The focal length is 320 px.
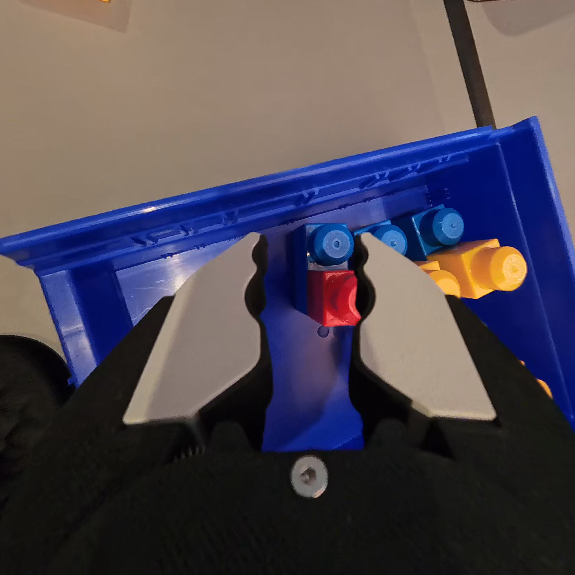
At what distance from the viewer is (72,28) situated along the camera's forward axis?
214 mm

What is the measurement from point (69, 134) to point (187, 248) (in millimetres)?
109

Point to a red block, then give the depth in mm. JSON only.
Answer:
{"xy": [335, 298], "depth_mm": 170}

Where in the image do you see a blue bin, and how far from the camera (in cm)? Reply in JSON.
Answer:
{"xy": [222, 204], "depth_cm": 15.4}

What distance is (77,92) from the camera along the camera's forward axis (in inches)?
8.59

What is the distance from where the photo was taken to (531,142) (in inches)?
6.83

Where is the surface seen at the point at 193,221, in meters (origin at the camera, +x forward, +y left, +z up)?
(0.166, 0.048, 0.036)

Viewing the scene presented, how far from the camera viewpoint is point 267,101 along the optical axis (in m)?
0.24

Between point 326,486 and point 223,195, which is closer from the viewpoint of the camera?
point 326,486

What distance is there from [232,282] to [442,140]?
141 millimetres

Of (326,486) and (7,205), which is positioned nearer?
(326,486)

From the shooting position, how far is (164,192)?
0.23 metres

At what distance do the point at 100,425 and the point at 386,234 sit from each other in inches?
7.03

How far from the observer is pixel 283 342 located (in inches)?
10.05

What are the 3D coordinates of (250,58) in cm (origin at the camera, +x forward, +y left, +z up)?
(23.5, 2.8, 18.2)

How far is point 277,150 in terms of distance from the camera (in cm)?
24.5

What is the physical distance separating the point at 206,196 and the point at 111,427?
0.10 metres

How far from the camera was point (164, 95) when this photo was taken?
0.747ft

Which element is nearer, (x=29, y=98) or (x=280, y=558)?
(x=280, y=558)
